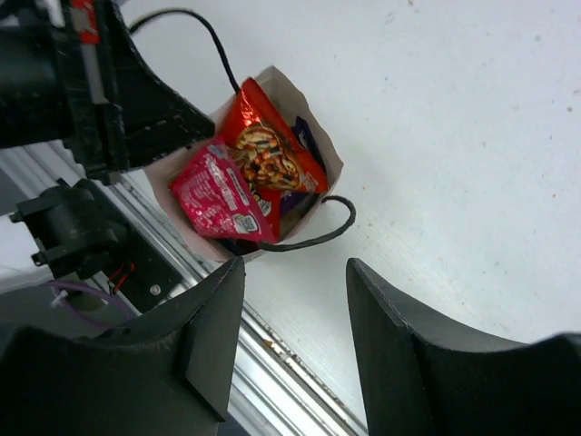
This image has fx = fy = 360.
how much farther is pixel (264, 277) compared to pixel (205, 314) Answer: Pixel (264, 277) is farther by 38.1 cm.
